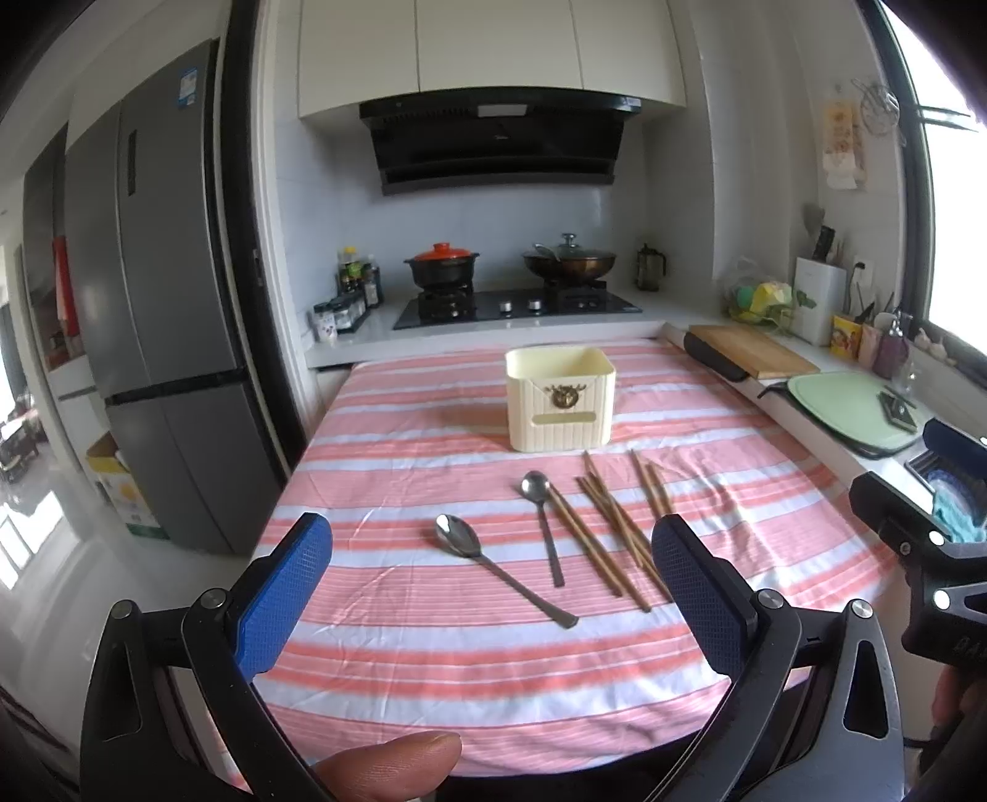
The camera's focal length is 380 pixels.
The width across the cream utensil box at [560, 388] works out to 15.6 cm.
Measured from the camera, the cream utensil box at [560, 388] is 52.7 cm away.
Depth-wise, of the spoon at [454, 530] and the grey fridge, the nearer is the spoon.
